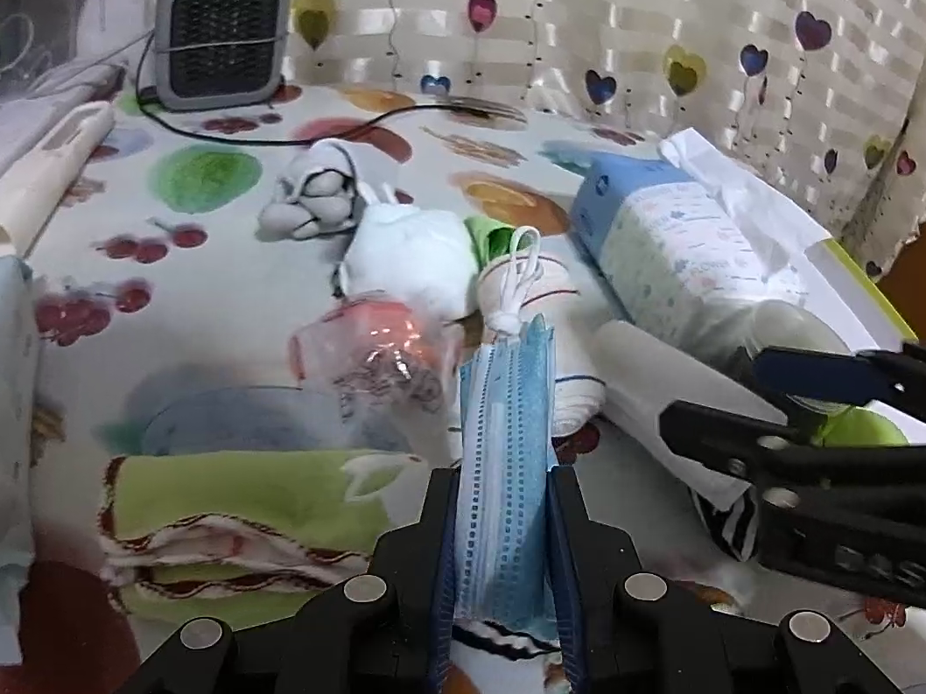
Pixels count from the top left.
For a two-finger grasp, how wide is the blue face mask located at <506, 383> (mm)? 18 millimetres
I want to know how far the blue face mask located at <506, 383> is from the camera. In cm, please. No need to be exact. 13 centimetres
